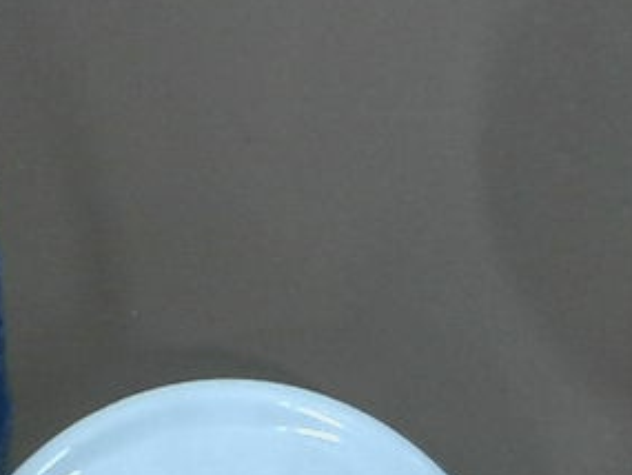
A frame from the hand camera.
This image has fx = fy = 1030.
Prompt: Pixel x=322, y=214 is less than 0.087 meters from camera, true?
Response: no

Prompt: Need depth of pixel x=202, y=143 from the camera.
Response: 0.203 meters

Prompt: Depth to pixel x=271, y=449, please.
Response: 0.188 meters

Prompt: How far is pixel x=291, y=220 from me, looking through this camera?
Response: 0.205 meters

